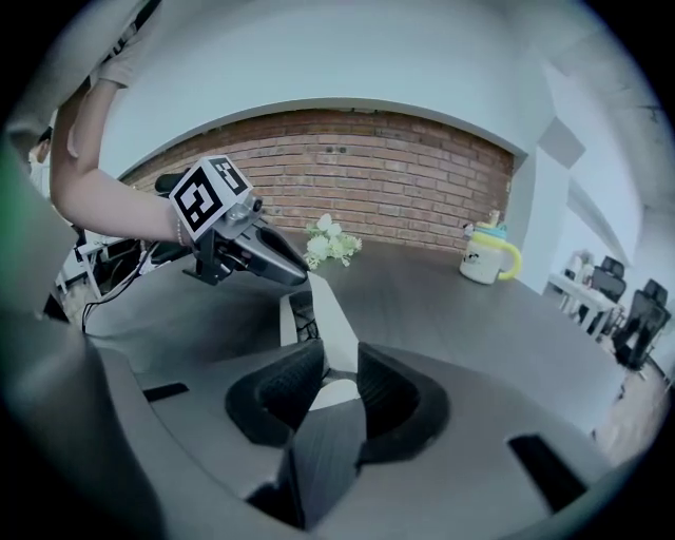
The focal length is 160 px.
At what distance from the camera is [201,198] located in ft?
0.410

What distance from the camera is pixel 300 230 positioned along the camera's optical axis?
0.910m

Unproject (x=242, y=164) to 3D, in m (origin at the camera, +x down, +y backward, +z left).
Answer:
(-0.640, -0.799, 0.600)

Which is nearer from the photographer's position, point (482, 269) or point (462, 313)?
point (462, 313)

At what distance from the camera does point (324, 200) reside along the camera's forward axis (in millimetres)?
834

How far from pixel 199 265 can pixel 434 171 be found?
1.005m

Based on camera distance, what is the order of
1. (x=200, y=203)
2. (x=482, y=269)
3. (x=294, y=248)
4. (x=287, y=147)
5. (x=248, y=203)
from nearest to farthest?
(x=200, y=203) < (x=248, y=203) < (x=294, y=248) < (x=482, y=269) < (x=287, y=147)

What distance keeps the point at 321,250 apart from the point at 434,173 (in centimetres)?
76.3

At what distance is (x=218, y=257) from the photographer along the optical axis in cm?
17.8

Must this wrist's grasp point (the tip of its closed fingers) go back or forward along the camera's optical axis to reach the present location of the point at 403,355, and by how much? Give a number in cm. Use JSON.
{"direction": "back", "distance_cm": 2.4}

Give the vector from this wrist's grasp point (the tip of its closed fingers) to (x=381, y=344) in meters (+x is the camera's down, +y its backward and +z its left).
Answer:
(0.042, -0.076, -0.059)

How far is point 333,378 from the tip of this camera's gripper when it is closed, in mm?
37

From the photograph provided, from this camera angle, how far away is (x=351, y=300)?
268 mm

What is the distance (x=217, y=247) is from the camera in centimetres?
16.8

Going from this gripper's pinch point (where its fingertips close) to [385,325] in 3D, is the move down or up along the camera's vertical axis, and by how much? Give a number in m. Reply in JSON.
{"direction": "down", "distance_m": 0.030}

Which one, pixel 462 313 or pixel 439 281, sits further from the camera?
pixel 439 281

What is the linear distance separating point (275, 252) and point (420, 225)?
839 millimetres

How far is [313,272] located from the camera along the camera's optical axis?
0.354m

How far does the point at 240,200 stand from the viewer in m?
0.176

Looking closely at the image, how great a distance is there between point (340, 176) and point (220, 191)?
777 millimetres

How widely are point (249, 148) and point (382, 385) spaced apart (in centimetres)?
118.6

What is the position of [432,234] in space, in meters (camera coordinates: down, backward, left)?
(-0.184, -0.819, -0.531)

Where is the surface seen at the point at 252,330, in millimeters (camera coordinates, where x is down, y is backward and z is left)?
(81, -181, 109)

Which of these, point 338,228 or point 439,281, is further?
point 338,228

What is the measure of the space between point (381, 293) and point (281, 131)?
100.3 cm

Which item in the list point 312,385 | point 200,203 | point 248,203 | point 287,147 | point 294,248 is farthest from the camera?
point 287,147

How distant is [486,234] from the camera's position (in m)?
0.348
